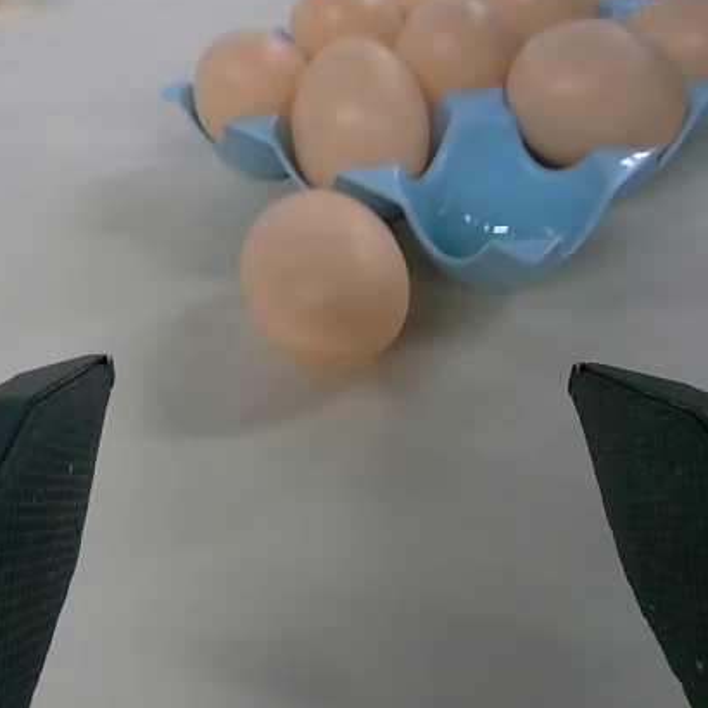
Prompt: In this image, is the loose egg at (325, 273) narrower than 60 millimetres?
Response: yes

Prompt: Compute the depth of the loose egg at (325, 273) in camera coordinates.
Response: 15.5 centimetres

